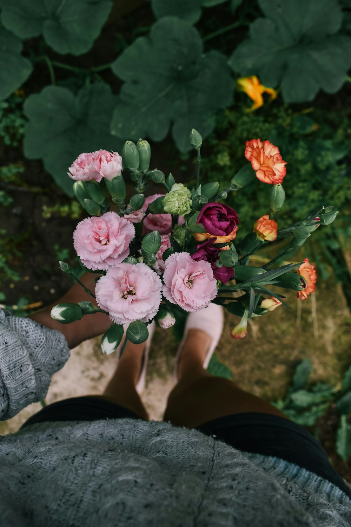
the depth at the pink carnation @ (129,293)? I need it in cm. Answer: Approximately 42.5 centimetres
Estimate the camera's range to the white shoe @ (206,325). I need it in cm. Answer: Approximately 97.4 centimetres
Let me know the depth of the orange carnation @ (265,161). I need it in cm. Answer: Approximately 44.1 centimetres
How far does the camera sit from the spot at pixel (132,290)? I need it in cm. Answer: Approximately 41.7 centimetres
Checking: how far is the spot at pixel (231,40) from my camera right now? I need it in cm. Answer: Approximately 99.5 centimetres
